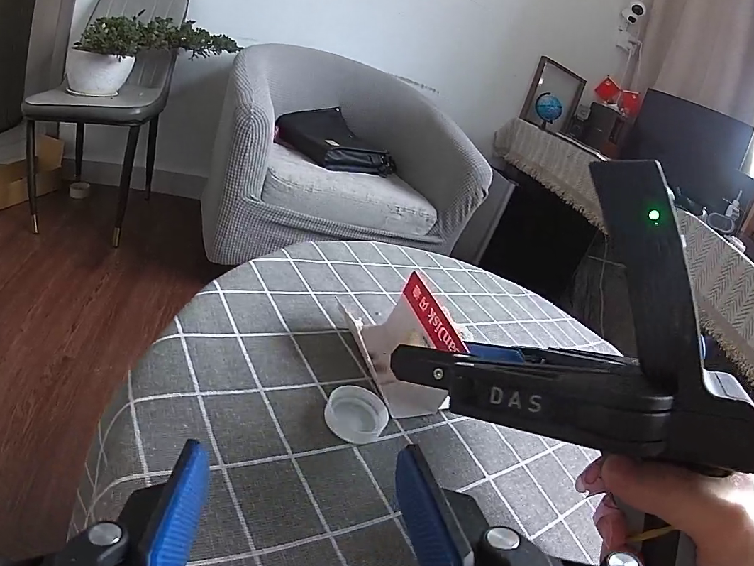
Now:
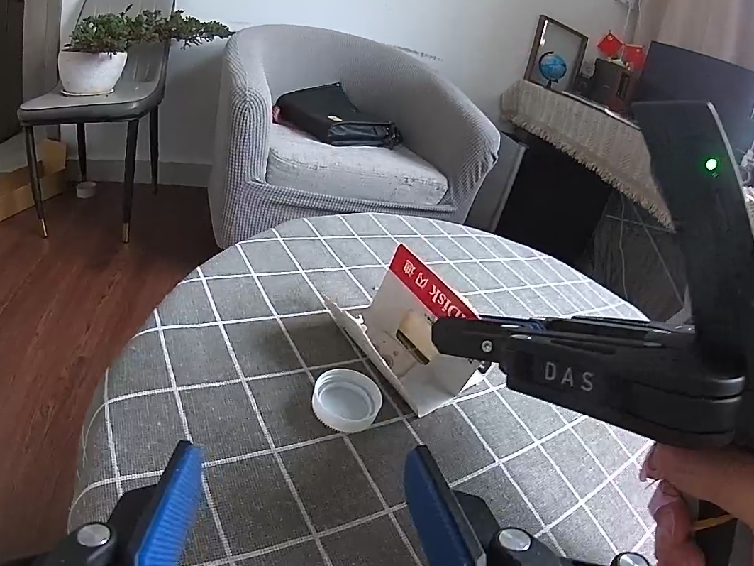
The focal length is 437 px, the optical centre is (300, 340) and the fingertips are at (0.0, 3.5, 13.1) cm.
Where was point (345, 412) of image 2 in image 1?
[355, 425]
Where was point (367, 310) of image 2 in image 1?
[368, 333]
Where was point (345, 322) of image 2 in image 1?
[352, 342]
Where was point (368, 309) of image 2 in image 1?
[369, 332]
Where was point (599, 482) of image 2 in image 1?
[577, 501]
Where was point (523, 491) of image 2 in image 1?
[510, 505]
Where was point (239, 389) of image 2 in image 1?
[258, 398]
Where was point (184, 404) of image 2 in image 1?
[207, 408]
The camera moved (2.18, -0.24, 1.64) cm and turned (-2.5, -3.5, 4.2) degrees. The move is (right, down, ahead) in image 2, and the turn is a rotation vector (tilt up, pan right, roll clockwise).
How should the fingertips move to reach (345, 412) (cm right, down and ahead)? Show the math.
Same point in image 1: (355, 425)
Lens distortion: small
Without the rotation = (355, 425) rotated by (2.5, 3.5, -4.2) degrees = (387, 401)
Disparity in x = 387 - 345 = 42 px
Pixels from centre = 387 - 300 = 87 px
Depth = (focal length × move right - pixels from centre × move ahead) / disparity = (437 × 2.18 - 87 × 1.64) / 42 = (952.66 - 142.68) / 42 = 809.98 / 42 = 19.3 cm
Right of the camera = (x - centre x) × depth / focal length = (345 - 300) × 19.3 / 437 = 2.0 cm
Down from the camera = (y - centre y) × depth / focal length = (412 - 340) × 19.3 / 437 = 3.2 cm
From the fingertips = (right, down, depth) - fingertips = (2.0, 3.2, 19.3) - (0.0, 3.5, 13.1) = (2.0, -0.3, 6.2) cm
If I closed now, would that point be between the fingertips? no
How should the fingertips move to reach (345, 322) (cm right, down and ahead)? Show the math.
Same point in image 1: (352, 342)
Lens distortion: small
Without the rotation = (352, 342) rotated by (2.5, 3.5, -4.2) degrees = (379, 318)
Disparity in x = 379 - 345 = 34 px
Pixels from centre = 379 - 300 = 79 px
Depth = (focal length × move right - pixels from centre × move ahead) / disparity = (437 × 2.18 - 79 × 1.64) / 34 = (952.66 - 129.56) / 34 = 823.1 / 34 = 24.2 cm
Right of the camera = (x - centre x) × depth / focal length = (345 - 300) × 24.2 / 437 = 2.5 cm
Down from the camera = (y - centre y) × depth / focal length = (322 - 340) × 24.2 / 437 = -1.0 cm
From the fingertips = (right, down, depth) - fingertips = (2.5, -1.0, 24.2) - (0.0, 3.5, 13.1) = (2.5, -4.5, 11.1) cm
If I closed now, would that point be between the fingertips? no
